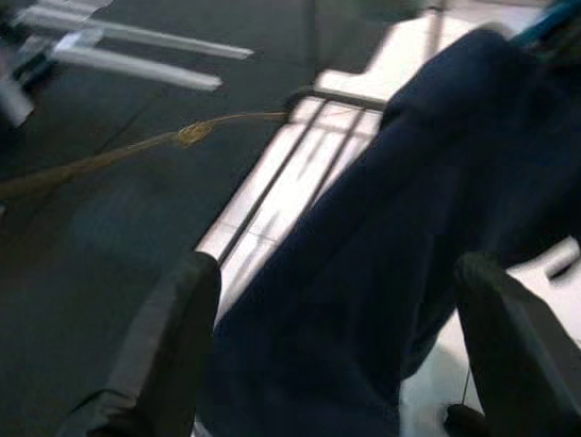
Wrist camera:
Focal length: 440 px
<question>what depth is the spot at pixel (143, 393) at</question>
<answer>66 mm</answer>
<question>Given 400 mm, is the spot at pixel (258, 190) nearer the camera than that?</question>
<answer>no</answer>
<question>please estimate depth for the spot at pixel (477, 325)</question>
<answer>89 mm</answer>
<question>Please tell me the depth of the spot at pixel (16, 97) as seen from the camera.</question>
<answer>1182 mm</answer>
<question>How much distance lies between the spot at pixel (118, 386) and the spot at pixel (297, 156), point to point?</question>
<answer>1056 mm</answer>
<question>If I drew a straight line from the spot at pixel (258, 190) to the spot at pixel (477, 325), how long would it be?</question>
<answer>950 mm</answer>
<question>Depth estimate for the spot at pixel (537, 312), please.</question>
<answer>77 mm</answer>
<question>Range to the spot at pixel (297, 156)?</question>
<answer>1105 mm</answer>
